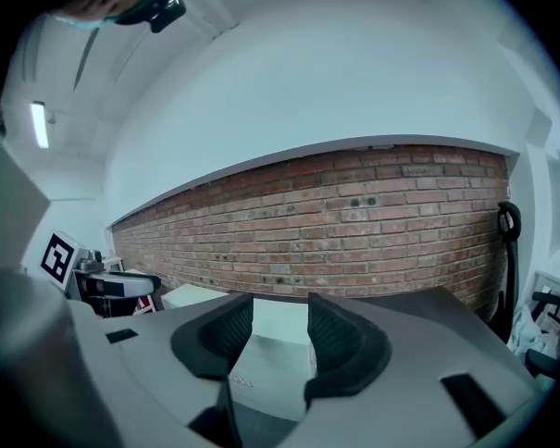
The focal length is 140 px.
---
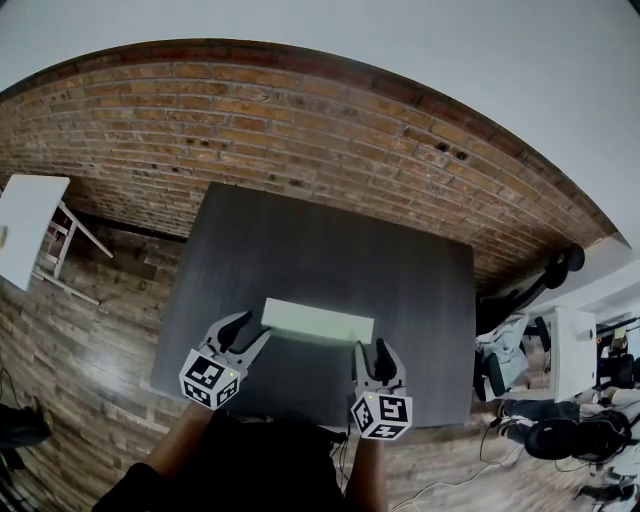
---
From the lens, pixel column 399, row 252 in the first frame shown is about 50 cm away.
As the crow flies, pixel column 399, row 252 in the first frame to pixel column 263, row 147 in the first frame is 73 cm.
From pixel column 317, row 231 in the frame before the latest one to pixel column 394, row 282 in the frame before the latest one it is 45 cm.
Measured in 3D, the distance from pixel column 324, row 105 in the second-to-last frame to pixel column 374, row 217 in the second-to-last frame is 49 cm.
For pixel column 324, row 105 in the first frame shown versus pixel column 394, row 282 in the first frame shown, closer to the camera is pixel column 324, row 105 in the first frame shown.
